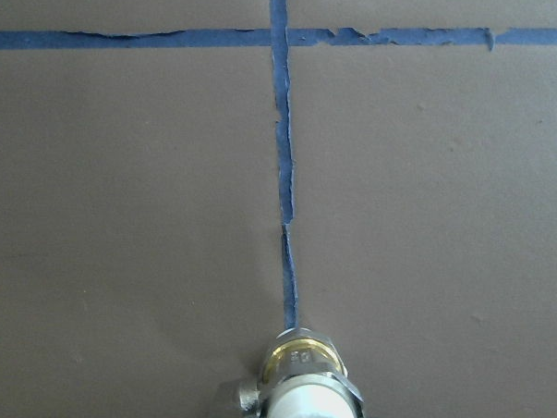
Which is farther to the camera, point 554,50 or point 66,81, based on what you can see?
point 554,50

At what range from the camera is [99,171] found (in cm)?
23.2

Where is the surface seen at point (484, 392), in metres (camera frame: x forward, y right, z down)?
(0.247, 0.120, 0.107)

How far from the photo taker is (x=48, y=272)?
22.8 cm

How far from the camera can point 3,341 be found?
0.23 m

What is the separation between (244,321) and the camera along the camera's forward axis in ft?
0.78

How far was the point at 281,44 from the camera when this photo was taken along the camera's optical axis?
243 mm

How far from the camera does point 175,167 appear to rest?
236mm

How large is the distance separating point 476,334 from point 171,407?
17.7 cm

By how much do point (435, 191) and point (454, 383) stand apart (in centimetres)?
11.1

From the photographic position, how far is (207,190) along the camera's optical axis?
237 millimetres

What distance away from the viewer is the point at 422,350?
245 mm

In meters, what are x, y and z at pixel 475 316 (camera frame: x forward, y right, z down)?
(0.248, 0.115, 0.063)

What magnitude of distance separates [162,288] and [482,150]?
0.20 meters

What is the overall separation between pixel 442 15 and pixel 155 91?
17.2cm

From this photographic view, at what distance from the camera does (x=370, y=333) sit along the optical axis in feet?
0.80

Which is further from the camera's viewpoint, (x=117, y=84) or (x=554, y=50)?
(x=554, y=50)

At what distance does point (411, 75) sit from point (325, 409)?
0.19m

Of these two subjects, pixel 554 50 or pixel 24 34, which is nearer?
pixel 24 34

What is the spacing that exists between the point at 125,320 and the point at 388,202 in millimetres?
159

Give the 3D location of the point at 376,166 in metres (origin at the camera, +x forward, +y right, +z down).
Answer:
(0.246, 0.056, -0.024)
